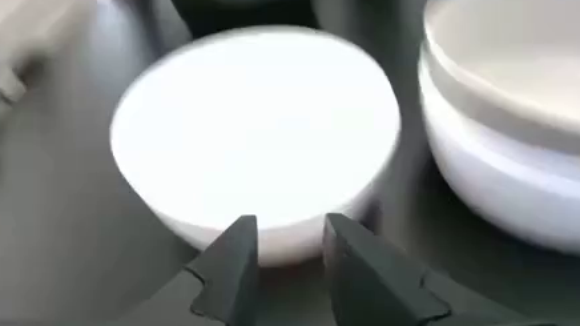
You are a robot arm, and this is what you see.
* **the single white bowl located at (253, 136) camera depth:** 30.8 cm.
* **fingertip-to-single white bowl located at (253, 136) lateral offset:** Left by 0.8 cm.
